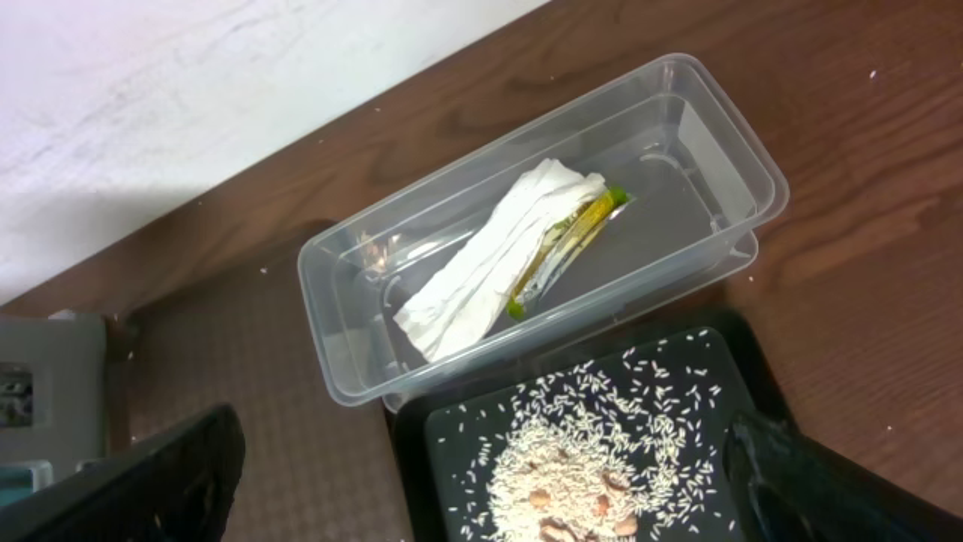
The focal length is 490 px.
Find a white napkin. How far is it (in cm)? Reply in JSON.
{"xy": [446, 316], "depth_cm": 40.9}
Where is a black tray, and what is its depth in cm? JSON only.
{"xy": [724, 348], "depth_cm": 35.9}
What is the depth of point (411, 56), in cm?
49.9
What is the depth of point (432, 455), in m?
0.401
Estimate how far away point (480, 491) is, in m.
0.382
